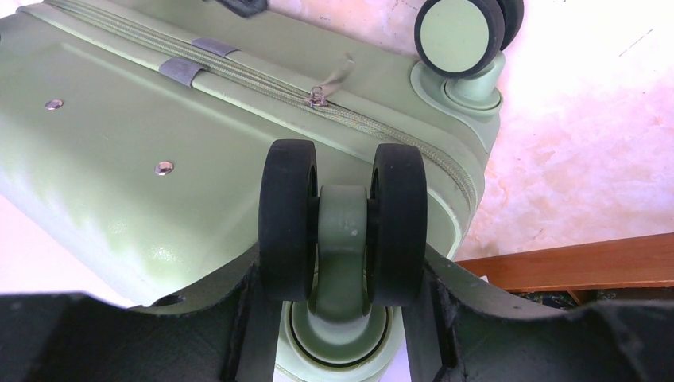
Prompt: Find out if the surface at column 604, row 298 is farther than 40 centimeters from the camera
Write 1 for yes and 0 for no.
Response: 0

